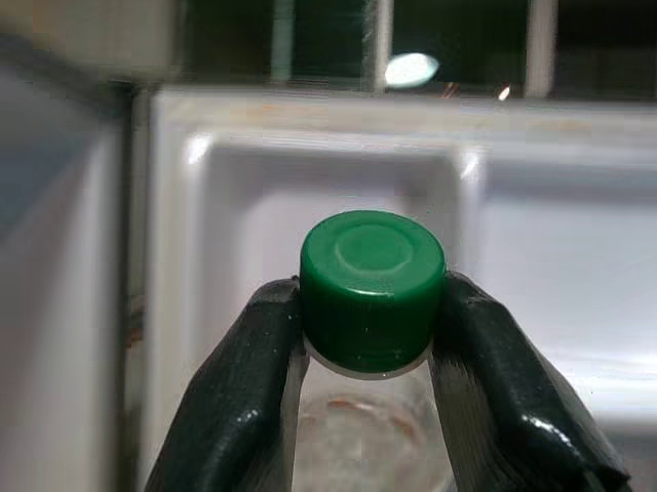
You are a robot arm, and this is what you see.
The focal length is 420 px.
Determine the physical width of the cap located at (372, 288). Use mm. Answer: 28mm
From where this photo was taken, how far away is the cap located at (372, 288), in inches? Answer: 3.0in
